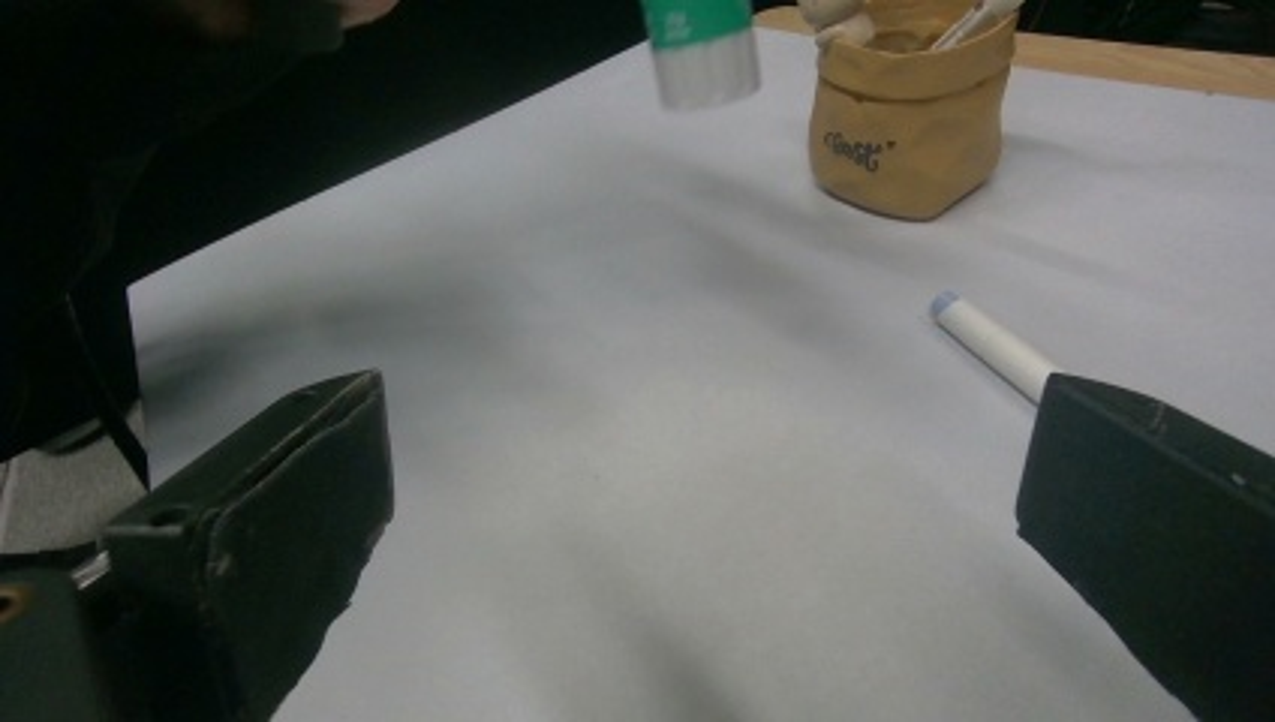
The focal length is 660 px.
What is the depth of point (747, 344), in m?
0.26
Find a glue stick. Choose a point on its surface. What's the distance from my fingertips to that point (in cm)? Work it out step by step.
Where the fingertips would meet: pixel (688, 398), depth ≈ 11.2 cm
Glue stick: pixel (720, 76), depth ≈ 15.5 cm
Ahead = object depth − fingertip depth = 15.5 − 11.2 = 4.3 cm
Right of the fingertips ≈ 1.1 cm
Down from the fingertips ≈ -7.4 cm
Total distance = √(ahead² + right² + down²) = √(4.3² + 1.1² + (-7.4)²) = 8.6 cm
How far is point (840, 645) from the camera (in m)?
0.17
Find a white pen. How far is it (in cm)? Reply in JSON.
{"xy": [984, 338], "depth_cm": 22.4}
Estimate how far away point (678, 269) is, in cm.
31.1
